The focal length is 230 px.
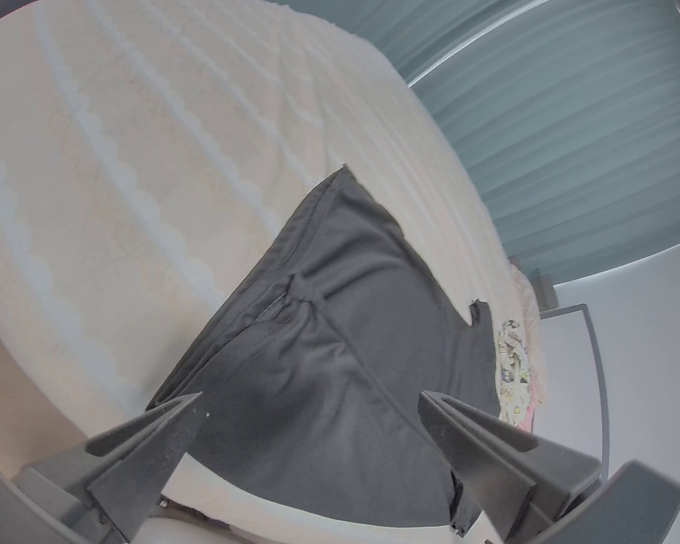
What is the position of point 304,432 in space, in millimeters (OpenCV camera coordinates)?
(-22, 111, 139)

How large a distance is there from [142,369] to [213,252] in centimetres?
8.5

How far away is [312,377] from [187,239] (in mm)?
129

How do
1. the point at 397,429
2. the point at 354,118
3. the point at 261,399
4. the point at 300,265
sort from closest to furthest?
the point at 261,399 → the point at 300,265 → the point at 397,429 → the point at 354,118

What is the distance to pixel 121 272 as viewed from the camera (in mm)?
98

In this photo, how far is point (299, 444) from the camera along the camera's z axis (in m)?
0.133

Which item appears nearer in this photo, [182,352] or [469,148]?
[182,352]

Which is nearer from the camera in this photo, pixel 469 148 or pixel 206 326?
pixel 206 326

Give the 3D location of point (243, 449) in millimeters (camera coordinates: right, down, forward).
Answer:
(-54, 105, 108)

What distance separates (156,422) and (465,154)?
5.794 feet

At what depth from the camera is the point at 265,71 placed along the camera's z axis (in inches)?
9.57

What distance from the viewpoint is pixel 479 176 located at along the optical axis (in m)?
1.396

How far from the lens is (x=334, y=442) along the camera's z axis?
0.500 ft

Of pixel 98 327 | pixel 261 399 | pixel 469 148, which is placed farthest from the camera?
pixel 469 148

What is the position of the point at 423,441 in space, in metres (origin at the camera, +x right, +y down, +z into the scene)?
(0.106, 0.200, 0.235)

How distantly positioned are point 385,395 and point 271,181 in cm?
22.9

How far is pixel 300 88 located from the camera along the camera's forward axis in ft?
0.920

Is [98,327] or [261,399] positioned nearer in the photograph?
[98,327]

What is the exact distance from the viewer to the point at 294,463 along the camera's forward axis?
0.126 m

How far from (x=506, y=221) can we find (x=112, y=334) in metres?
1.975

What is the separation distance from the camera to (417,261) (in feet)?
1.040

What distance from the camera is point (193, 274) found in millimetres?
129

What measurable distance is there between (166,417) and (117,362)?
6.5 cm
